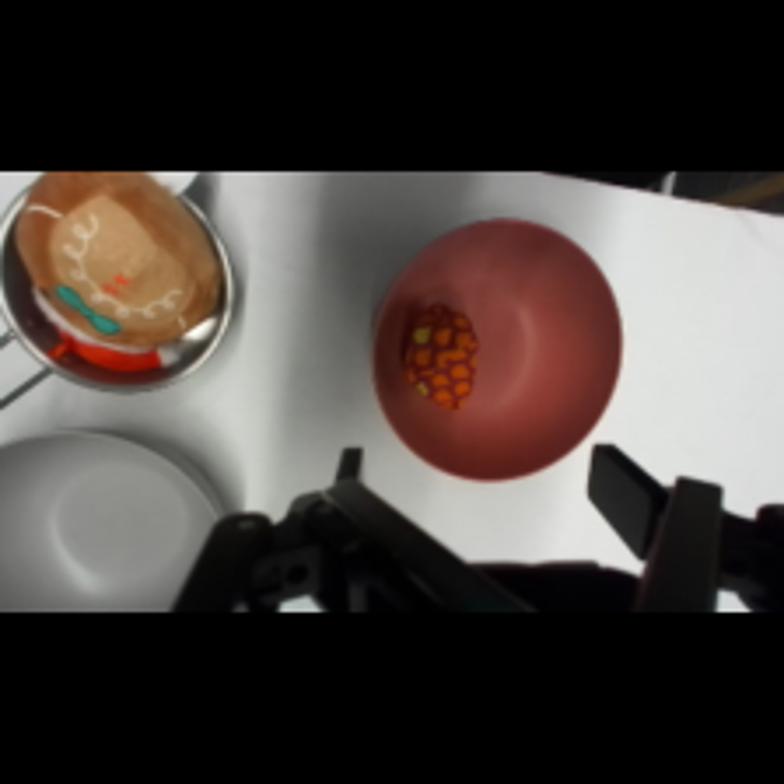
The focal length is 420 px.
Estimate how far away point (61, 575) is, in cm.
31.3
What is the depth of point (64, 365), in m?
0.26
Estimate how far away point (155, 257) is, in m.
0.22
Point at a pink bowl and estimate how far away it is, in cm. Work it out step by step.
Pixel: (579, 288)
Edge pixels: (498, 222), (498, 477)
Apparent size = 477 − 222 = 255 px
True size ≈ 17.4 cm
Depth = focal length × true size ÷ apparent size = 420 × 17.4 ÷ 255 = 28.7 cm
